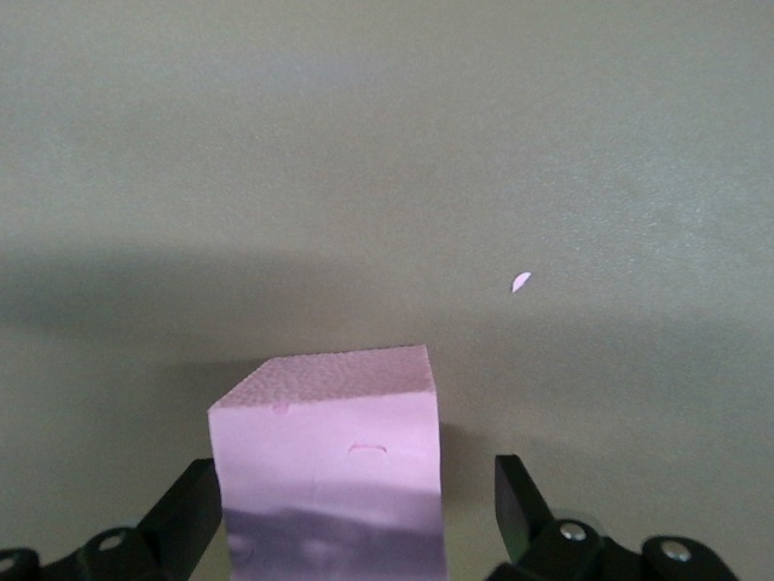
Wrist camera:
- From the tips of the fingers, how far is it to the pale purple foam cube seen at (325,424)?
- I'd put it at 5.2 centimeters.
